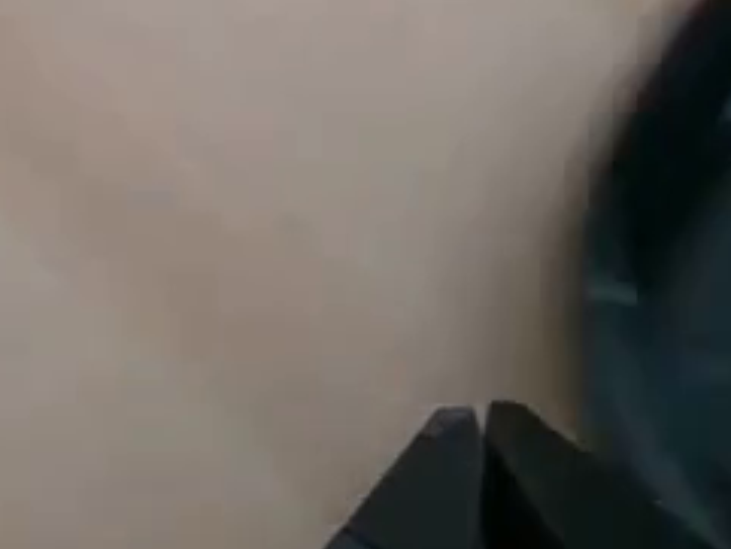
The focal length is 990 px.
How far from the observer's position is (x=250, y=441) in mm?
113

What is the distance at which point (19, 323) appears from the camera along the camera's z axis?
0.370ft

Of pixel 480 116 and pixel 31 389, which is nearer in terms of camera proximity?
pixel 31 389

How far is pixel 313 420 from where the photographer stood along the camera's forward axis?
0.12 metres

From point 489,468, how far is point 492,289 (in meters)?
0.04

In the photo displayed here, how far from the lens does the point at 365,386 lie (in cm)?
11.8

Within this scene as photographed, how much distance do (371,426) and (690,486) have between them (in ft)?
0.13

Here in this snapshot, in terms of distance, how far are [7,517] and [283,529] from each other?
0.03 meters

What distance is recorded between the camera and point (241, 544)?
0.357ft

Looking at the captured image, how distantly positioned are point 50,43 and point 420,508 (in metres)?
0.08

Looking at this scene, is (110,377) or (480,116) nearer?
(110,377)

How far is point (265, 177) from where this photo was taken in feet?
0.41

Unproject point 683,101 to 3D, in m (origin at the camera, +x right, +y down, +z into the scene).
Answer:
(0.044, -0.024, 0.136)

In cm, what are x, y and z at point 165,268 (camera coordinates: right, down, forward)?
(-2.4, -0.1, 11.8)

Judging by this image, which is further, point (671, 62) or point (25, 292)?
point (671, 62)

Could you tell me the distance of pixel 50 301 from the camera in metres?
0.11

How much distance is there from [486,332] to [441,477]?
0.133 ft

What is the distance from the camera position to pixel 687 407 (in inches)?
4.74

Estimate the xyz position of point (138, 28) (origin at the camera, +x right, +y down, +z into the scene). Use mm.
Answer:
(-30, -32, 129)

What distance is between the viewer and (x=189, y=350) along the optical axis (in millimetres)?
115
